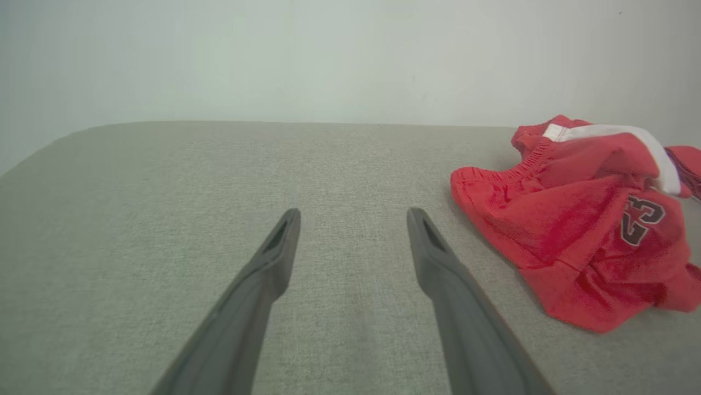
(1) I need to know which of the spot at pixel <407, 125> and the spot at pixel <137, 174> is farther from the camera. Answer in a sentence.
Solution: The spot at pixel <407, 125> lies farther out.
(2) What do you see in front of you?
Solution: I see a crumpled red piece of clothing with some white and a dark number on it, lying on a plain grey surface by a pale wall, with my two gripper fingers in the foreground.
(3) What's the front-to-back distance from the crumpled garment at <547, 231> to the spot at pixel <538, 133>, relative to the camera? A rough figure will do. Tell me briefly.
Solution: 8 centimeters farther.
(4) I'd like the distance from the camera to the spot at pixel <225, 323>. A rough figure will do. Answer in a sentence.
Solution: It's roughly 6 centimeters from the lens.
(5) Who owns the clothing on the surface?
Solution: I can't tell who owns it from this picture.
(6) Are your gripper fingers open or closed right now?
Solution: They are open, with a gap between them.
